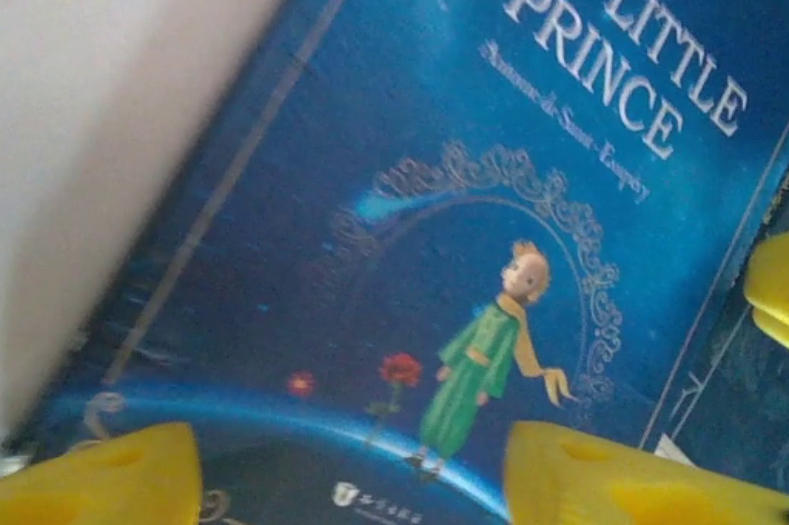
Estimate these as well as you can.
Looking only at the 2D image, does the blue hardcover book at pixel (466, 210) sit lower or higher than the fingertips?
higher
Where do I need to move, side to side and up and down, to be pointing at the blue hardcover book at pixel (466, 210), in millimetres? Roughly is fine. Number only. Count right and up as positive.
26, 17
